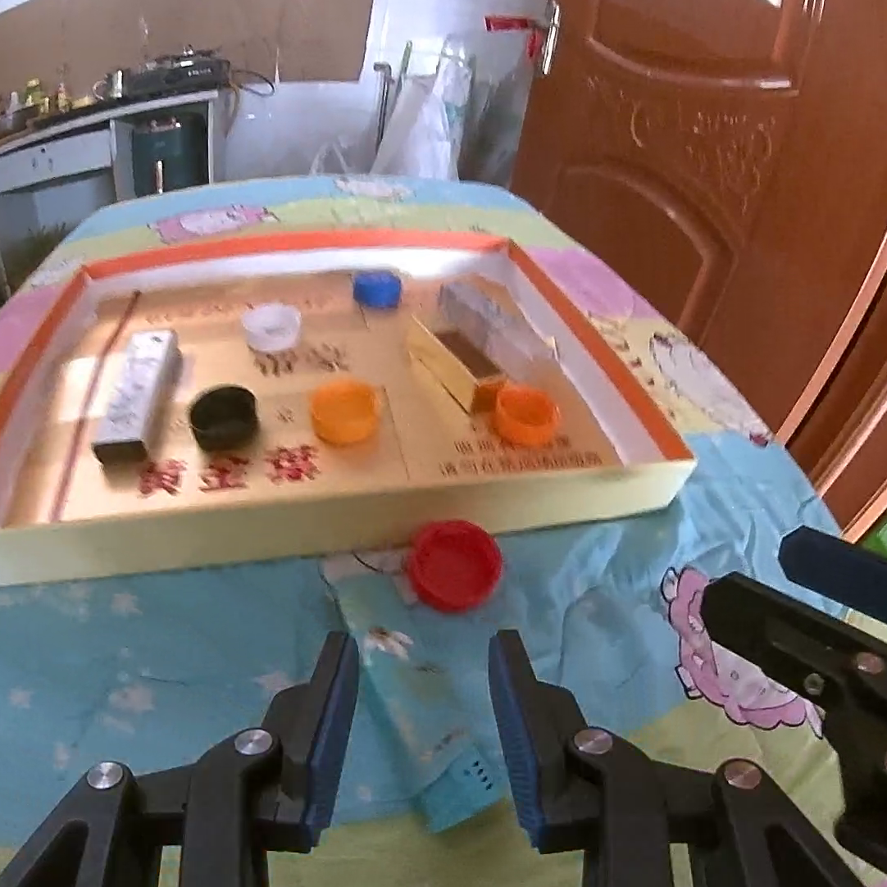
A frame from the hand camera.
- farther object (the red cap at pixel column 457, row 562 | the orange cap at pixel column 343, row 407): the orange cap
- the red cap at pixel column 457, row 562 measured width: 32 mm
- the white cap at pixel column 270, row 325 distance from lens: 230 mm
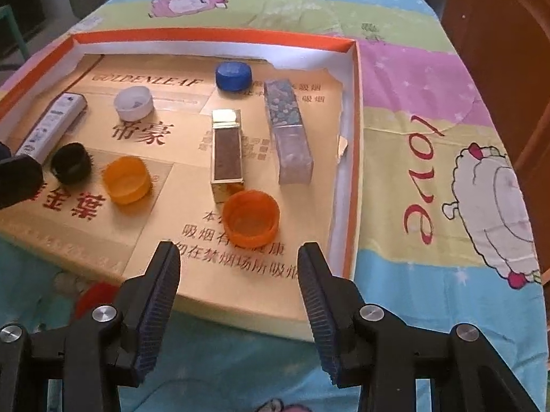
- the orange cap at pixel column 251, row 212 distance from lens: 173 mm
